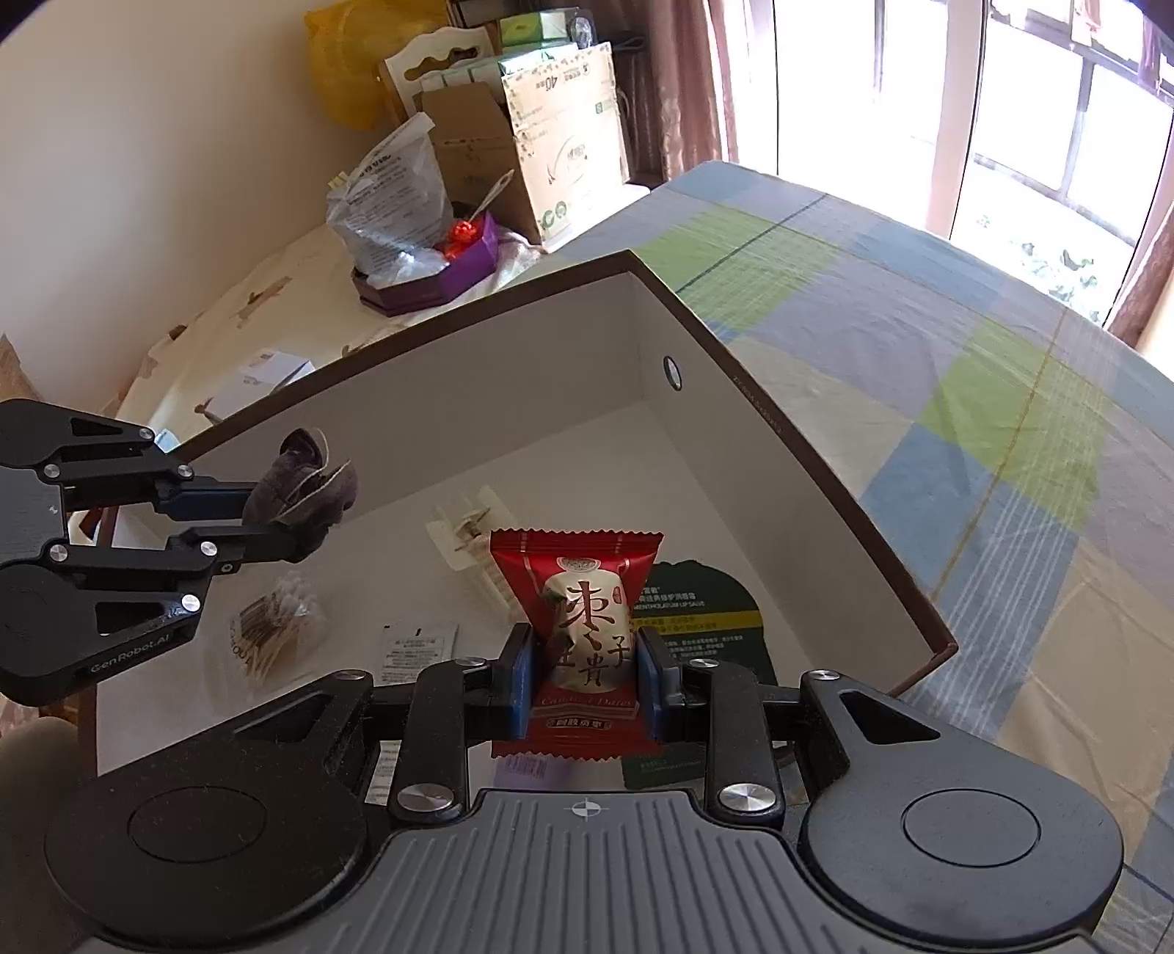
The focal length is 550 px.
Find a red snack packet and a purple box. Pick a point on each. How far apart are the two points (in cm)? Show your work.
Red snack packet: pixel (577, 588), depth ≈ 13.6 cm
Purple box: pixel (478, 263), depth ≈ 97.3 cm
Difference across the image ≈ 53.4 cm
Depth difference = 97.3 - 13.6 = 83.7 cm
Straight-line distance = sqrt(difference across the image^2 + depth difference^2) = sqrt(53.4^2 + 83.7^2) = 99.3 cm
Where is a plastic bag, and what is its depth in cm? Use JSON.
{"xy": [389, 210], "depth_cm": 96.3}
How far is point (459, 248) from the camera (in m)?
0.96
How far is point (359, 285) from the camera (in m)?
1.00
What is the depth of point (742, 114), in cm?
125.7
